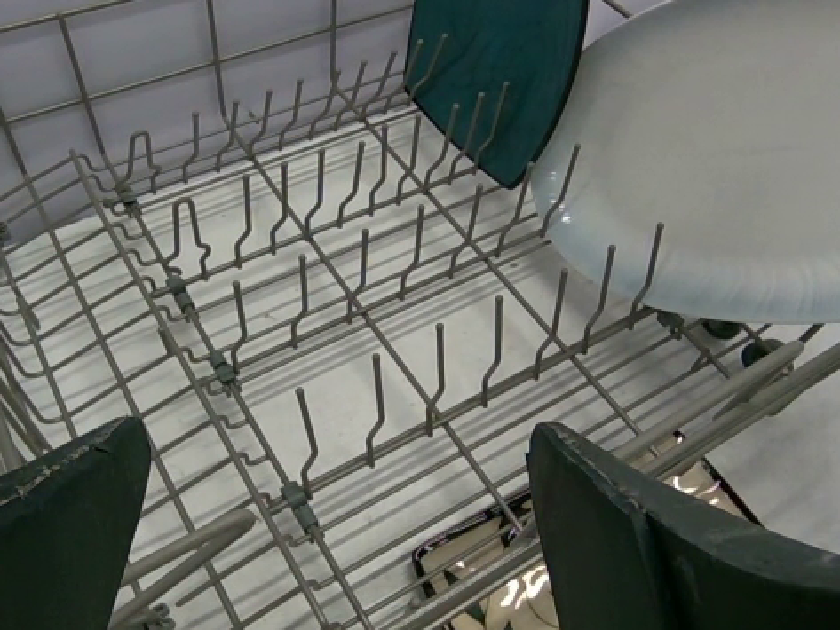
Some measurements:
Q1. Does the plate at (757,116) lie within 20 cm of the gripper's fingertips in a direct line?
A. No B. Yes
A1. A. No

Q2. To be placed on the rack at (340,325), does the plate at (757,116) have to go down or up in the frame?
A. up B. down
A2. B. down

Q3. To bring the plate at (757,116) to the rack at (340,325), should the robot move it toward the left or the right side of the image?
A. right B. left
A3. B. left

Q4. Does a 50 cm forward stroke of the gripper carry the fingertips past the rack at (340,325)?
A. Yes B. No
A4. A. Yes

